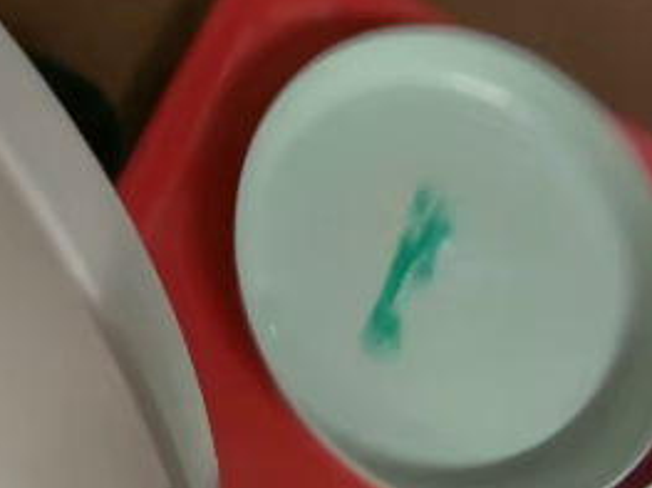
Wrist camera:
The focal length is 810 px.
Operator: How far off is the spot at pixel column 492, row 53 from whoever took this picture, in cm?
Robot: ~34.7 centimetres
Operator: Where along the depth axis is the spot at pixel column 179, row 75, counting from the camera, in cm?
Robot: ~29.4 centimetres
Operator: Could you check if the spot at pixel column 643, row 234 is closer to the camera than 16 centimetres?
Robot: no
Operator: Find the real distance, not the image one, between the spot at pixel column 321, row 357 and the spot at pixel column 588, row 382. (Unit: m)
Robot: ~0.114 metres
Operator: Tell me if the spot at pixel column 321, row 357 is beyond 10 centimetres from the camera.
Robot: yes
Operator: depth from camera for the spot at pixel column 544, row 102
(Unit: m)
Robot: ~0.356 metres
